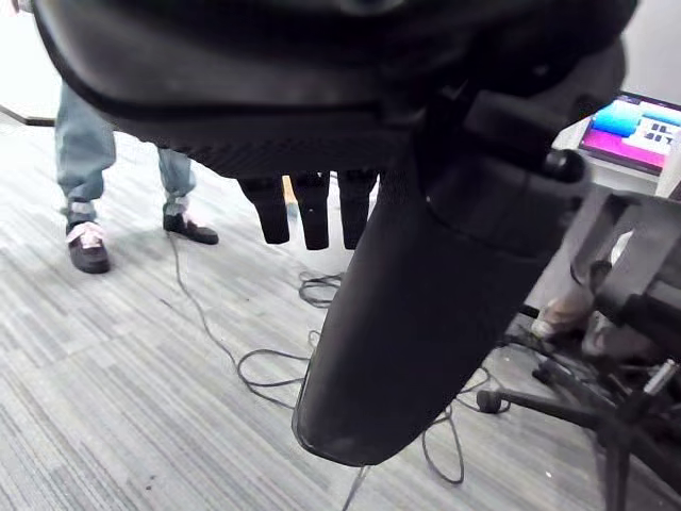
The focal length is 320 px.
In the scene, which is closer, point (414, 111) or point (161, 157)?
point (414, 111)

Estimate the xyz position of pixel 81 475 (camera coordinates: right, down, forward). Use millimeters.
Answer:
(-507, 381, 589)

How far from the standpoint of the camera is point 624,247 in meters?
0.711

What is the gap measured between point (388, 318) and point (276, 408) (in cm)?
88.1

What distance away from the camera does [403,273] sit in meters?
0.066

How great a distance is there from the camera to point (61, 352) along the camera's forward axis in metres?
0.788

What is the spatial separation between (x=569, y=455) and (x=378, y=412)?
130.1 cm

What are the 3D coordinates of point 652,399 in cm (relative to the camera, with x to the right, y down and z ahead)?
(75.0, 32.9, 80.4)

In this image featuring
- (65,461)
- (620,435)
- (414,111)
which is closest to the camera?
(414,111)

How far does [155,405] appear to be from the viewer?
0.752 metres

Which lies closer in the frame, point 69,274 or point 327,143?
point 327,143

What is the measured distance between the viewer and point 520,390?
1200mm

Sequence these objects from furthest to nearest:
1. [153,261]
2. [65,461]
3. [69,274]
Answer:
[153,261] > [69,274] > [65,461]

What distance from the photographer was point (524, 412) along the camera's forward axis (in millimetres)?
1145

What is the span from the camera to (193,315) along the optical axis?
3.444ft

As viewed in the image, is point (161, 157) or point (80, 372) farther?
point (161, 157)

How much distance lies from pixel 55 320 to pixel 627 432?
1.577 m

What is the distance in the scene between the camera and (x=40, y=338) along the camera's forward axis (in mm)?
805

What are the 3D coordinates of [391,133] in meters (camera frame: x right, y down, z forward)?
(0.007, -0.025, 0.060)

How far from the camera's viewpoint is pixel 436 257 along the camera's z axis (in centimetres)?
6.1

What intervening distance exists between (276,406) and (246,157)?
2.923 feet

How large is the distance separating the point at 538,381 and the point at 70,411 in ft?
4.753

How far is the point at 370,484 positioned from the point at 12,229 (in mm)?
1474
